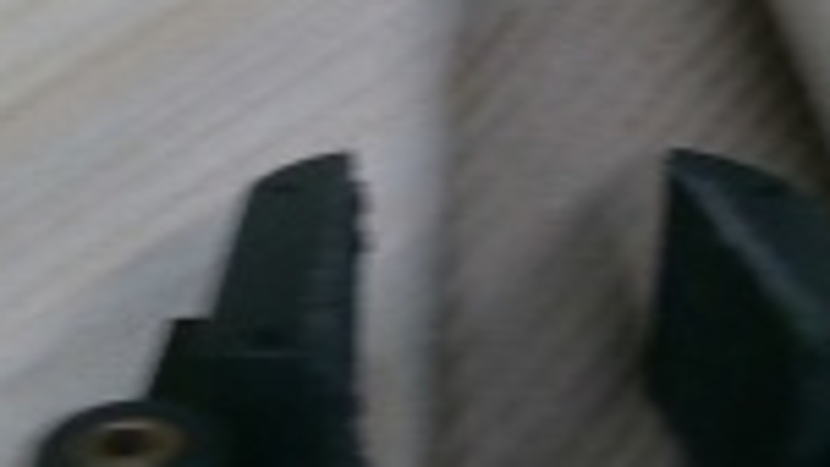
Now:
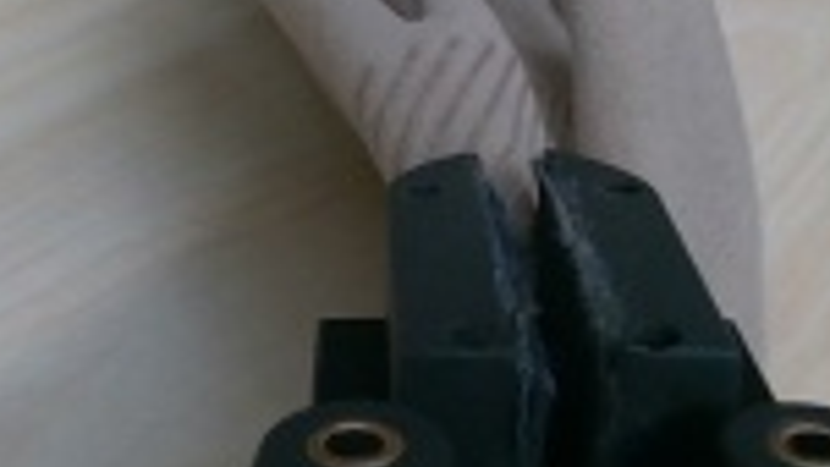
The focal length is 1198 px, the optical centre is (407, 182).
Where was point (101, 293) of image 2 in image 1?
[431, 87]
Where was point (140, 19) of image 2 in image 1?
out of view
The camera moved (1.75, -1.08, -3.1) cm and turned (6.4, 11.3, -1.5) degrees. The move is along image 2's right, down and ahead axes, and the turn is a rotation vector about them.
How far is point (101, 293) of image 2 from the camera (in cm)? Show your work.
Match in image 1: (431, 87)
Lens distortion: small
Corrected for the turn = (431, 87) rotated by (-6.4, -11.3, 1.5) degrees = (193, 219)
Parallax in x = 193 − 101 = 92 px
Pixels from centre = 193 − 407 = -214 px
Depth = (focal length × move right − pixels from centre × move ahead) / parallax = (1198 × 1.75 − (-214) × (-3.1)) / 92 = (2096.5 − 663.4) / 92 = 1433.1 / 92 = 15.6 cm
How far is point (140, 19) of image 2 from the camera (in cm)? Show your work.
Match in image 1: out of view, so can't triangulate
Depth ≈ 17.9 cm
